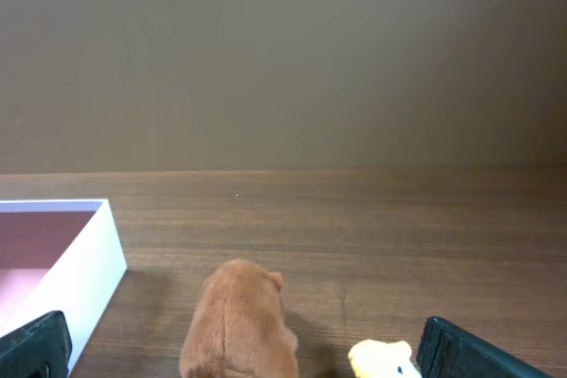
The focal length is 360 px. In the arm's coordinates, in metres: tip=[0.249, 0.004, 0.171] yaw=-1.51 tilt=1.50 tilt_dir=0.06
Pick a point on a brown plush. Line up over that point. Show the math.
Brown plush: pixel (238, 356)
Spot straight below the gripper: below the image
Error right in the image ≈ -0.012 m
Error up in the image ≈ 0.072 m
Image right, in the arm's axes = (cos(yaw), sin(yaw)) = (cos(-1.51), sin(-1.51)) = (0.061, -0.998)
Image up, in the arm's axes = (-sin(yaw), cos(yaw)) = (0.998, 0.061)
Move = error right · image right + error up · image up = -0.012 · (0.061, -0.998) + 0.072 · (0.998, 0.061) = (0.071, 0.016) m
Target = tip + move = (0.249, 0.004) + (0.071, 0.016) = (0.320, 0.020) m
Length of the move = √(0.071² + 0.016²) = 0.073 m
Lined up before the move (within 0.02 m)? 0.073 ≥ 0.02, so no
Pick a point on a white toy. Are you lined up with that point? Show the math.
White toy: pixel (388, 376)
Spot straight below the gripper: below the image
Error right in the image ≈ 0.081 m
Error up in the image ≈ 0.078 m
Image right, in the arm's axes = (cos(yaw), sin(yaw)) = (cos(-1.51), sin(-1.51)) = (0.061, -0.998)
Image up, in the arm's axes = (-sin(yaw), cos(yaw)) = (0.998, 0.061)
Move = error right · image right + error up · image up = 0.081 · (0.061, -0.998) + 0.078 · (0.998, 0.061) = (0.083, -0.076) m
Target = tip + move = (0.249, 0.004) + (0.083, -0.076) = (0.332, -0.072) m
Length of the move = √(0.083² + (-0.076)²) = 0.113 m
Lined up (within 0.02 m)? 0.113 ≥ 0.02, so no
